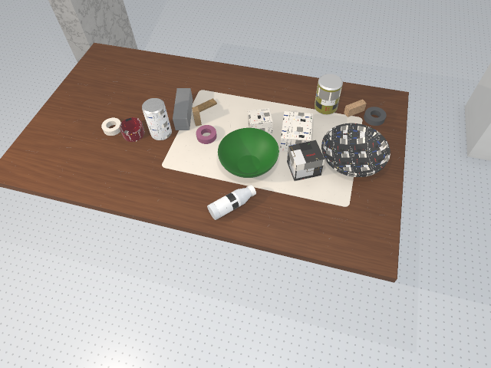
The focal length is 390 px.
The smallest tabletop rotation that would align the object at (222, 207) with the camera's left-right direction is 33°.
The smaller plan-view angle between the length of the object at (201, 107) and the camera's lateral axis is 33°.
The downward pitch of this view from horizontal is 55°.
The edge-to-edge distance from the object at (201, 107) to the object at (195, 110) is 0.035 meters.
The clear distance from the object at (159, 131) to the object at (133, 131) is 0.020 meters.
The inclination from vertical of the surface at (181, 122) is 1°.
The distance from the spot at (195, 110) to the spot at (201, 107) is 0.089 meters.
